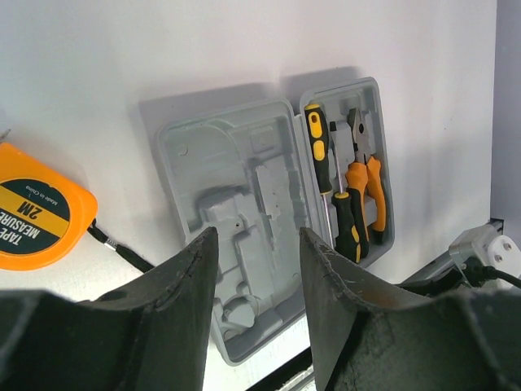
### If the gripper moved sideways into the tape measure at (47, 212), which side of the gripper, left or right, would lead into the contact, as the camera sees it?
Left

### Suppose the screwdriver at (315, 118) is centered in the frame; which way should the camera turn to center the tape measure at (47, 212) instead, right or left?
Left

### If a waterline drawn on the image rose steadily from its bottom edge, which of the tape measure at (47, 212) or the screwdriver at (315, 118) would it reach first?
The tape measure

